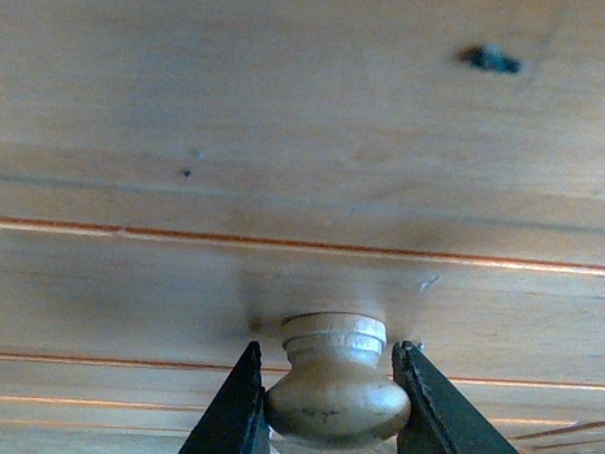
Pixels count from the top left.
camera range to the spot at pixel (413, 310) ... 8.5cm.
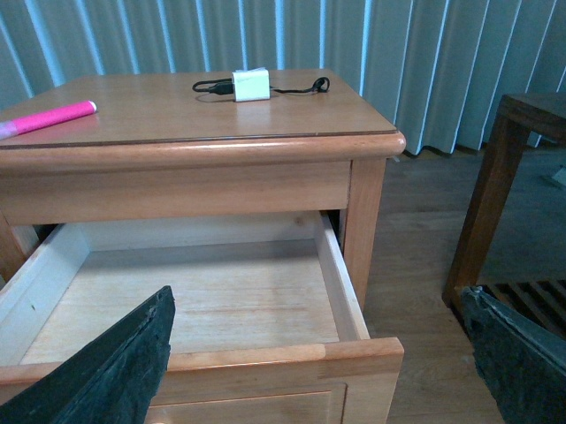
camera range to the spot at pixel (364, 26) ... 132.5cm.
